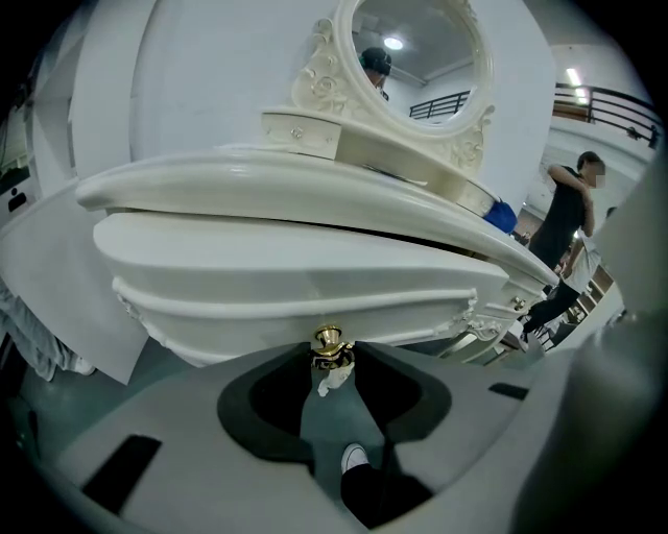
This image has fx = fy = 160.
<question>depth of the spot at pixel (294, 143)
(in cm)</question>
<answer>27.3 centimeters</answer>
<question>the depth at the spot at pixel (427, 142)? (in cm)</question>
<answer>36.6 centimeters</answer>
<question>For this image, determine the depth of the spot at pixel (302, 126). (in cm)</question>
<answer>25.4 centimeters</answer>
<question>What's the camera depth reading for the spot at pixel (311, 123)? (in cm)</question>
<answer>25.3 centimeters</answer>
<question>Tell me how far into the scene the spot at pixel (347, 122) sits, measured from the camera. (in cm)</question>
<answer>25.8 centimeters</answer>
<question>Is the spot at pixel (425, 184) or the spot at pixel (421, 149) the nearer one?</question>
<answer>the spot at pixel (421, 149)</answer>
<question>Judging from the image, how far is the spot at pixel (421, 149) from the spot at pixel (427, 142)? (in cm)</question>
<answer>13.5 centimeters</answer>
